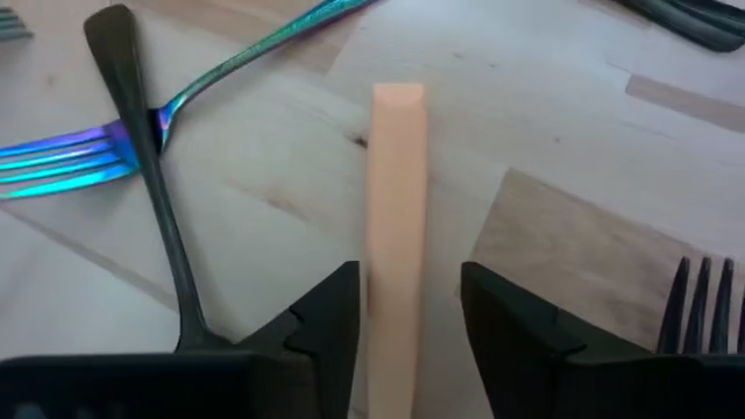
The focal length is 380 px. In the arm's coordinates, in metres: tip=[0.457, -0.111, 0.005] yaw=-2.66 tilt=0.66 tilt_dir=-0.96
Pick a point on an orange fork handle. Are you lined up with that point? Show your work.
Orange fork handle: at (396, 199)
Going straight down, the gripper lands at: (411, 280)
Error right in the image ≈ -0.004 m
Error up in the image ≈ 0.026 m
Image right, in the arm's axes = (cos(yaw), sin(yaw)) = (cos(-2.66), sin(-2.66)) = (-0.886, -0.463)
Image up, in the arm's axes = (-sin(yaw), cos(yaw)) = (0.463, -0.886)
Move = error right × image right + error up × image up = -0.004 × (-0.886, -0.463) + 0.026 × (0.463, -0.886) = (0.016, -0.021) m
Target = tip + move = (0.457, -0.111) + (0.016, -0.021) = (0.473, -0.132) m
Length of the move = √(0.016² + (-0.021)²) = 0.026 m
Lined up (within 0.02 m)? 0.026 ≥ 0.02, so no
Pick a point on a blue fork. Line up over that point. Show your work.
Blue fork: at (70, 157)
Going straight down, the gripper lands at: (411, 280)
Error right in the image ≈ -0.119 m
Error up in the image ≈ 0.044 m
Image right, in the arm's axes = (cos(yaw), sin(yaw)) = (cos(-2.66), sin(-2.66)) = (-0.886, -0.463)
Image up, in the arm's axes = (-sin(yaw), cos(yaw)) = (0.463, -0.886)
Move = error right × image right + error up × image up = -0.119 × (-0.886, -0.463) + 0.044 × (0.463, -0.886) = (0.126, 0.016) m
Target = tip + move = (0.457, -0.111) + (0.126, 0.016) = (0.583, -0.095) m
Length of the move = √(0.126² + 0.016²) = 0.127 m
Lined up before the move (within 0.02 m)? 0.127 ≥ 0.02, so no
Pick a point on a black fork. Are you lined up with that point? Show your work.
Black fork: at (153, 199)
Going straight down, the gripper lands at: (411, 280)
Error right in the image ≈ -0.086 m
Error up in the image ≈ 0.028 m
Image right, in the arm's axes = (cos(yaw), sin(yaw)) = (cos(-2.66), sin(-2.66)) = (-0.886, -0.463)
Image up, in the arm's axes = (-sin(yaw), cos(yaw)) = (0.463, -0.886)
Move = error right × image right + error up × image up = -0.086 × (-0.886, -0.463) + 0.028 × (0.463, -0.886) = (0.089, 0.015) m
Target = tip + move = (0.457, -0.111) + (0.089, 0.015) = (0.546, -0.096) m
Length of the move = √(0.089² + 0.015²) = 0.090 m
Lined up (within 0.02 m)? 0.090 ≥ 0.02, so no
